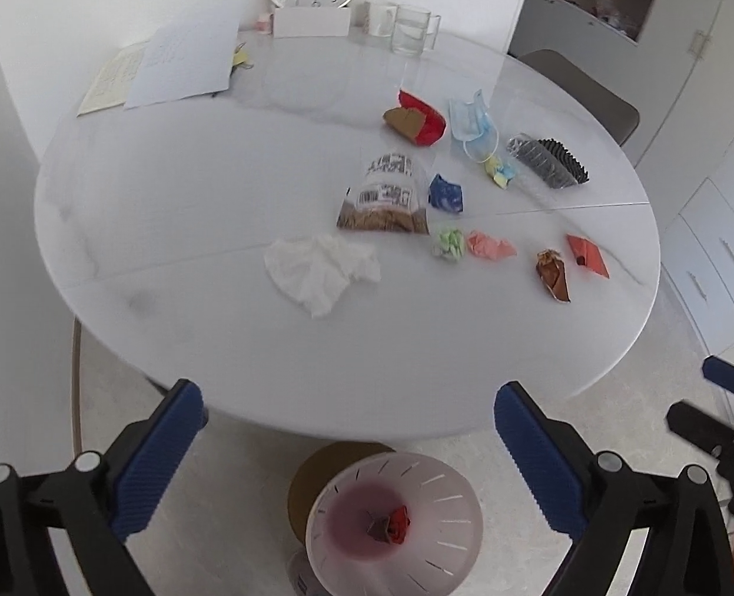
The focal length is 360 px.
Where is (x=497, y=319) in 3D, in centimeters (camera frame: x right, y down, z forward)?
(13.8, 2.3, 36.4)

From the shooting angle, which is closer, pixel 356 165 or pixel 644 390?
pixel 356 165

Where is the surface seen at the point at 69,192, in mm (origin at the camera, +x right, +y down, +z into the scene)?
(-419, -148, 367)

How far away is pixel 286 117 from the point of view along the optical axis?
504 millimetres

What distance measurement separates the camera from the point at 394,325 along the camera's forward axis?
34.2cm

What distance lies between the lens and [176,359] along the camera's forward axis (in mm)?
288

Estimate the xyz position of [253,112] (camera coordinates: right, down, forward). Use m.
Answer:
(-0.178, -0.297, 0.503)

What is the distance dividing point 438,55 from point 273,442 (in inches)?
44.99

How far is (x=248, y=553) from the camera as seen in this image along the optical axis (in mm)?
770

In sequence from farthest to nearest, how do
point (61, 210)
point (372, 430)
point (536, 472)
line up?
1. point (61, 210)
2. point (372, 430)
3. point (536, 472)

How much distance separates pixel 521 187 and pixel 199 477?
1.039m

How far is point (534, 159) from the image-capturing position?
506 millimetres

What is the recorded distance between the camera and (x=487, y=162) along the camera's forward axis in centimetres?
49.9

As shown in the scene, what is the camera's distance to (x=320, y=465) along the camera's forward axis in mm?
723

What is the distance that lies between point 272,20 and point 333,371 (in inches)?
33.67

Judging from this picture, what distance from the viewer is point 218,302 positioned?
32.4 centimetres

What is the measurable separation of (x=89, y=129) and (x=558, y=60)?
1.259 m

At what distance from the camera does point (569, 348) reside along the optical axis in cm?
35.9

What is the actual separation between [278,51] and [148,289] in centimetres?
64.5

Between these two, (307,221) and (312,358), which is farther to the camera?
(307,221)

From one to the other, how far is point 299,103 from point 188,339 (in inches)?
17.13

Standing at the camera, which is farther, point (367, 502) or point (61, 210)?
point (367, 502)

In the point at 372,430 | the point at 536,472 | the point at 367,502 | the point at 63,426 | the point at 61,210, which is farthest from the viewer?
the point at 63,426
